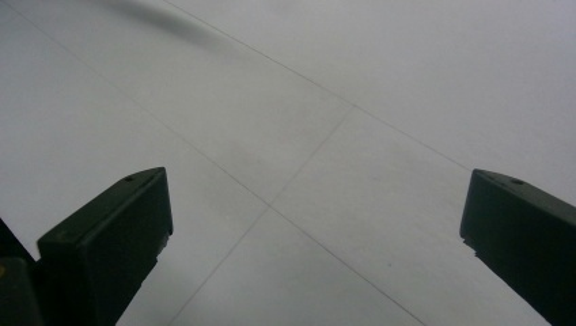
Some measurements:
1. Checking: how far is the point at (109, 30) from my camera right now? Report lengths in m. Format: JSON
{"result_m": 0.256}
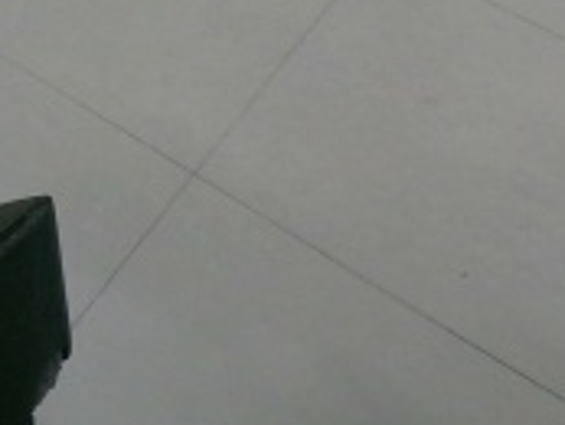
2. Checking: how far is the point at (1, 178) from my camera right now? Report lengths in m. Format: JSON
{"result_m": 0.194}
